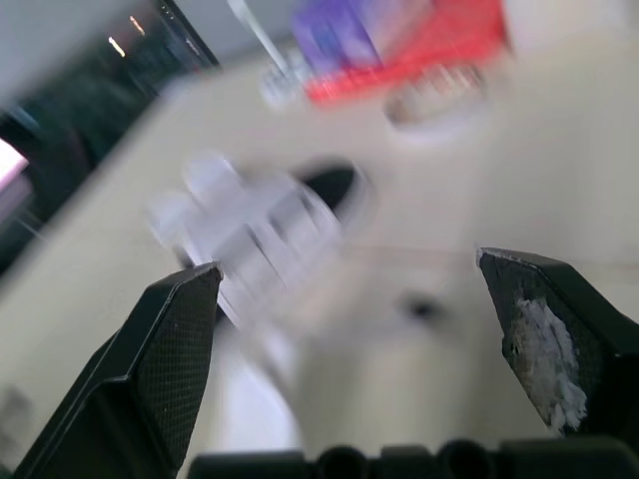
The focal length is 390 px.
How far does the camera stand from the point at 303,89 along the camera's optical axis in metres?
0.470

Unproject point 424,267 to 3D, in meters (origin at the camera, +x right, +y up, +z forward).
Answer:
(0.061, -0.016, 0.233)

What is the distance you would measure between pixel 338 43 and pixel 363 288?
0.915 ft

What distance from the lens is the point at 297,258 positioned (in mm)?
278

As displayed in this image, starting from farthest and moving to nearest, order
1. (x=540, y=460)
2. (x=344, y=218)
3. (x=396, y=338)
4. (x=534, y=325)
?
(x=344, y=218)
(x=396, y=338)
(x=534, y=325)
(x=540, y=460)

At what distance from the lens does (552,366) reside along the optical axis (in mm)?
71

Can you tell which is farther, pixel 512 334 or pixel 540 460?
pixel 512 334

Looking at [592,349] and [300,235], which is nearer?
[592,349]

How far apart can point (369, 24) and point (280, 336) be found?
0.294m

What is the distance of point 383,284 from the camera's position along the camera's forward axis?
0.239 m

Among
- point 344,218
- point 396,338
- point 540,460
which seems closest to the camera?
point 540,460

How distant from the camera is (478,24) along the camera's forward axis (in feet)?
1.121

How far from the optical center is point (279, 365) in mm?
238

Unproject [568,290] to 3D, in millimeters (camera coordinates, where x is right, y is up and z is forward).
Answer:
(44, -9, 70)

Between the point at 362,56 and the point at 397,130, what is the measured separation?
11.6 centimetres

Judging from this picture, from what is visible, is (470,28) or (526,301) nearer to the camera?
(526,301)

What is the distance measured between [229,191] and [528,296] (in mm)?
252

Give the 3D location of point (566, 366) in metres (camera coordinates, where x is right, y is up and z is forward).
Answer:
(0.042, -0.022, 0.067)

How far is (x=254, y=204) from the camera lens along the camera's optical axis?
0.273m

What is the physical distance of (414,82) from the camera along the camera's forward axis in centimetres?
35.7

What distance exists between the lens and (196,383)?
7.9 centimetres

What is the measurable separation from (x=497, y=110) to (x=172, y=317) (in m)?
0.290

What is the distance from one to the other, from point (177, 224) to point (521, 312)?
0.872 ft
